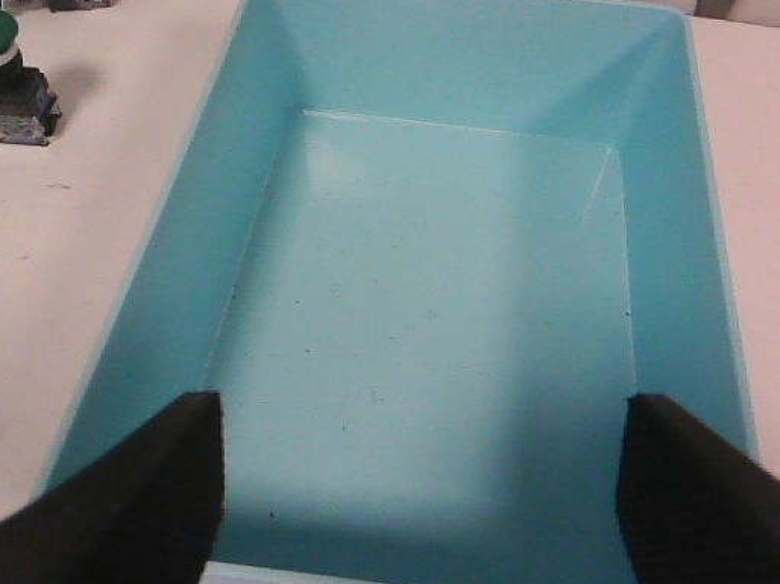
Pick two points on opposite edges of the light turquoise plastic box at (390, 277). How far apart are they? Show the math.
True span ≈ 23.2 cm
Endpoints: (148, 245), (735, 324)
Span in pixels = √((735 − 148)² + (324 − 245)²) = 592 px
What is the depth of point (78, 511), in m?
0.078
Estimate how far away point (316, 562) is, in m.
0.324
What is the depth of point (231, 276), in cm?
39.8
